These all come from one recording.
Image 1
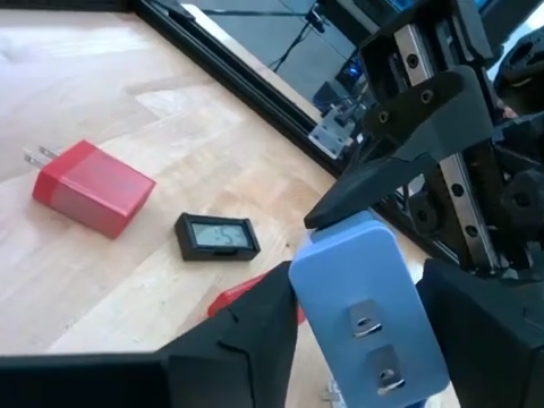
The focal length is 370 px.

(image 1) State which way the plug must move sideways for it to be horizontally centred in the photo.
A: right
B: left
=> A
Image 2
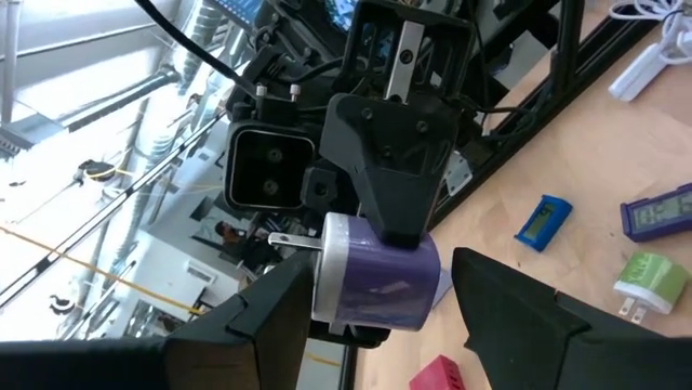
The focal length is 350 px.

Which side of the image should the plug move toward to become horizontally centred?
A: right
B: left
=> B
